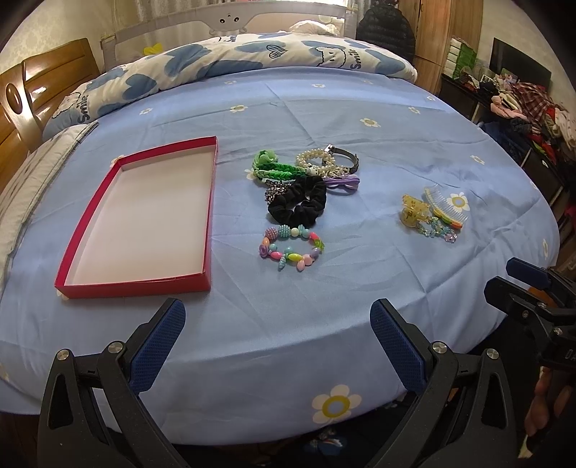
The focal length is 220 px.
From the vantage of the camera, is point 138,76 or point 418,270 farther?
point 138,76

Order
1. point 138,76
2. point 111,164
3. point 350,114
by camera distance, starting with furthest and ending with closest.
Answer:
point 138,76 → point 350,114 → point 111,164

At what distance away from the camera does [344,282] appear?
203mm

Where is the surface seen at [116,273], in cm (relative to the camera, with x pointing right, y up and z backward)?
(-18.9, -4.2, -20.8)

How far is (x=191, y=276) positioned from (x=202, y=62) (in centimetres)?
91.3

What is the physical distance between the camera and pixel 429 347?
0.206 feet

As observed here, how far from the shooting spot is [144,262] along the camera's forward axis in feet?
0.723

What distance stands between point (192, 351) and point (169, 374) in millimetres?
32

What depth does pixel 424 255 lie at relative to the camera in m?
0.217

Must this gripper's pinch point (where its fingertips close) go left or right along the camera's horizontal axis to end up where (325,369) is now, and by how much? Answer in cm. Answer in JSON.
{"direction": "right", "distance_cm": 4.0}

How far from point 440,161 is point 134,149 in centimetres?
67.5

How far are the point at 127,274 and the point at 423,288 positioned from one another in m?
0.322

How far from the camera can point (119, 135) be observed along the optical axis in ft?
1.505

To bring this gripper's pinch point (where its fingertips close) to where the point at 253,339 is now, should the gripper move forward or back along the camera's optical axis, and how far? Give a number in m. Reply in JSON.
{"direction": "forward", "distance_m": 0.040}

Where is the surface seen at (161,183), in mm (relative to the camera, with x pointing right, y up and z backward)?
(-186, 87, -314)

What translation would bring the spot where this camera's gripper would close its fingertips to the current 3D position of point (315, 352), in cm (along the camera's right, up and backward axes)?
(3.1, -6.1, -3.4)

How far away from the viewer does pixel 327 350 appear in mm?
166

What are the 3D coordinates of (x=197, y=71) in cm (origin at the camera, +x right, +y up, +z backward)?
(-32.6, 67.2, -67.5)

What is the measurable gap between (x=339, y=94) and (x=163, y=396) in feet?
2.608

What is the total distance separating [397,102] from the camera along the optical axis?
1.946 ft

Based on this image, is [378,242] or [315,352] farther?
[378,242]

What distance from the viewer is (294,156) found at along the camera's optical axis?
0.349 meters

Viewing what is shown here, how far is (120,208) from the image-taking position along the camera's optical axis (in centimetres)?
27.9

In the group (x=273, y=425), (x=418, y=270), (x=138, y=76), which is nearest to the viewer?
(x=273, y=425)

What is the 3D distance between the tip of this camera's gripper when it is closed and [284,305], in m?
0.065

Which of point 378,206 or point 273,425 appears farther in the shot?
point 378,206

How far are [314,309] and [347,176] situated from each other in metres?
0.196
